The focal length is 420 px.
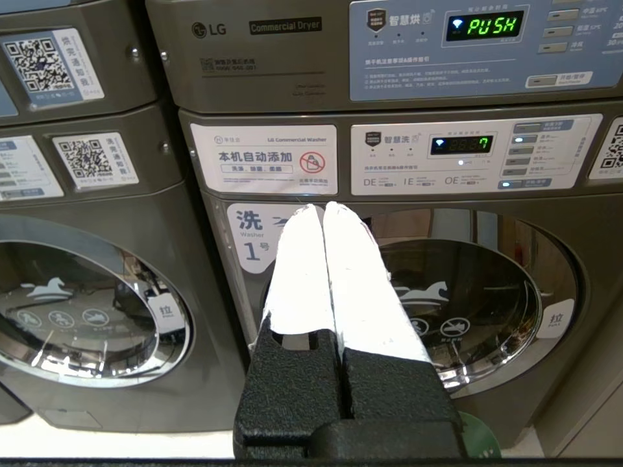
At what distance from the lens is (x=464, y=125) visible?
0.49m

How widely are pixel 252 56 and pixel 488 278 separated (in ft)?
1.65

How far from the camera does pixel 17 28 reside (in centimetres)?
45.4

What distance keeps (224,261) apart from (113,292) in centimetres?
24.7

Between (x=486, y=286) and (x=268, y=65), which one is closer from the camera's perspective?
(x=268, y=65)

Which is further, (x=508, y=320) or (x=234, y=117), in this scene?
(x=508, y=320)

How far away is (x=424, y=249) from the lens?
2.117 ft

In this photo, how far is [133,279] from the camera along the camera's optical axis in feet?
2.45

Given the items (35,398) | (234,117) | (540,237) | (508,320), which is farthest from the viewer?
(35,398)

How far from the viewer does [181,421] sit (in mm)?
1130

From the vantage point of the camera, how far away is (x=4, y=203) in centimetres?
61.7

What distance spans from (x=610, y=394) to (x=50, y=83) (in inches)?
43.41

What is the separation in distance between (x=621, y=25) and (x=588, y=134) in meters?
0.12

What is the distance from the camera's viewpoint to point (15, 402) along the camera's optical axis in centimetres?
117.5

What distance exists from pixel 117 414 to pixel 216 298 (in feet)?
1.88

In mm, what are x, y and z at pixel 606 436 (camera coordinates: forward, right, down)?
(959, 648, 449)

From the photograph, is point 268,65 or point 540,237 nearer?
point 268,65

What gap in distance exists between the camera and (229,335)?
90.2 cm

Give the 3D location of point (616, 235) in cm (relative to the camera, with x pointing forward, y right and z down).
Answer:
(61.6, 43.0, 0.2)

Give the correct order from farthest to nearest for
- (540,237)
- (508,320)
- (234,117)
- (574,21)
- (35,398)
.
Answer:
(35,398) > (508,320) > (540,237) > (234,117) > (574,21)

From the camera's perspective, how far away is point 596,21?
16.22 inches

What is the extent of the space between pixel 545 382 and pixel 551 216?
46.4cm

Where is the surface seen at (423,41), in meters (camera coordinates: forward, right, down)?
(0.428, 0.111, -0.193)
